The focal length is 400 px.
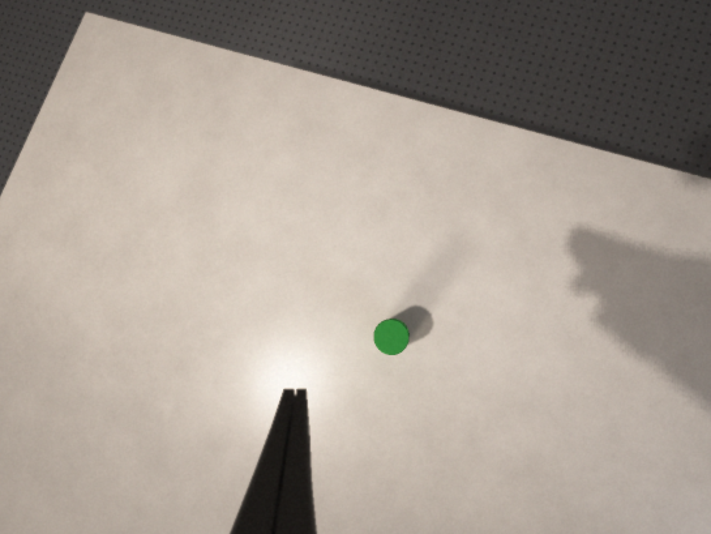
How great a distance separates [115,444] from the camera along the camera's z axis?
45.4cm

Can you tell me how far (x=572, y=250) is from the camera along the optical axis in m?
0.414

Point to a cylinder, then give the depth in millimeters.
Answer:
[392, 336], 371 millimeters

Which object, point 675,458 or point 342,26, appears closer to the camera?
point 675,458

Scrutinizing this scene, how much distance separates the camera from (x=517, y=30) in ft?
4.431

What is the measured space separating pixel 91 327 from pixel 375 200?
1.187ft

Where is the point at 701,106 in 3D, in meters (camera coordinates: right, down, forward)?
(1.068, -0.498, 1.245)

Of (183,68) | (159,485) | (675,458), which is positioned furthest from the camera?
(183,68)

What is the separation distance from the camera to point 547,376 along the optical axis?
0.404 m

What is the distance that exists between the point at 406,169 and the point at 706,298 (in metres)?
0.318

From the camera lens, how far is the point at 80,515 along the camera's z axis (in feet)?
1.476

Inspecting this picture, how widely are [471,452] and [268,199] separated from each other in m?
0.343

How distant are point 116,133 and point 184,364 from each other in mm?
302

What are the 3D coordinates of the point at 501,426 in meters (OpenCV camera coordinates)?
(0.143, 0.156, 0.404)

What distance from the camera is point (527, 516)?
1.286 ft

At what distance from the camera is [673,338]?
0.393m

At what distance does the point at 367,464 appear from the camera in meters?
0.417
